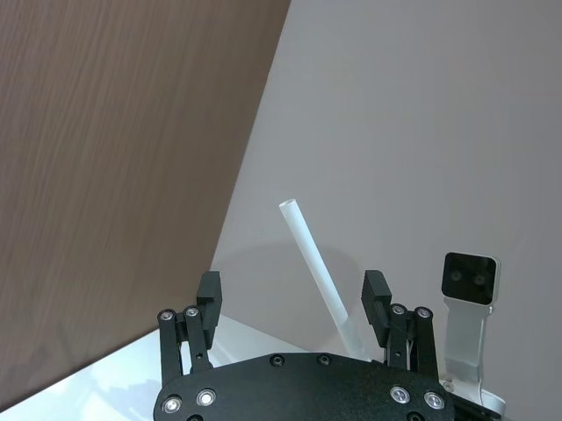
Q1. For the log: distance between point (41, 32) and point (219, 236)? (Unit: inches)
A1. 22.0

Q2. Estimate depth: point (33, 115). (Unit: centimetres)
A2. 31.0

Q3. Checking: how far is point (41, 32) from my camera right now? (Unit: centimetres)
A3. 29.4

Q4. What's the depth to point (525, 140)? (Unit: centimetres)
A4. 62.9

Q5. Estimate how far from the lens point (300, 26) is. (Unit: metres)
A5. 0.731

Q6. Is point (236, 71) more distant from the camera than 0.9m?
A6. no

